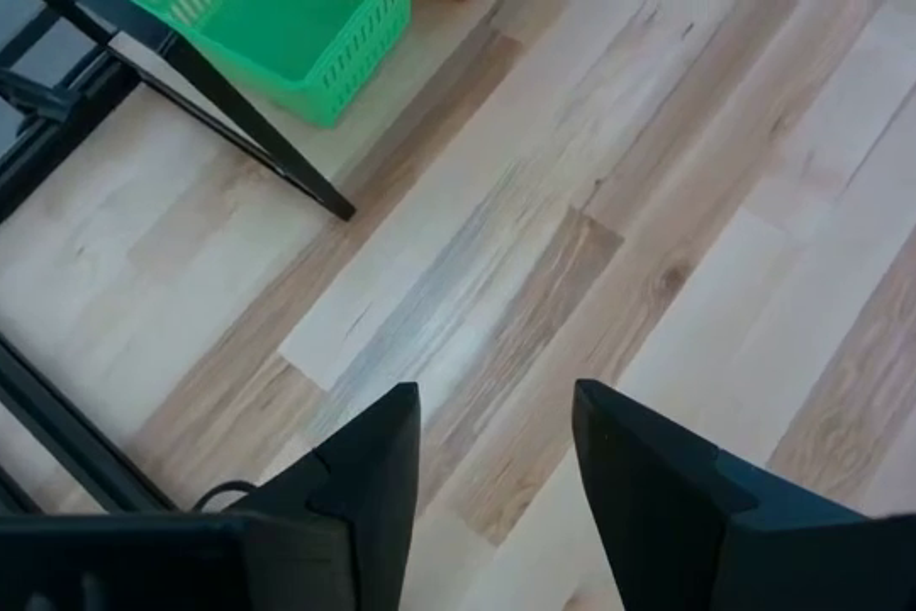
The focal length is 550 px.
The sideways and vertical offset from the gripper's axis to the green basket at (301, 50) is 0.11 m to the left and 0.09 m up.
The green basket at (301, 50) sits 0.33 m from the gripper's fingertips.
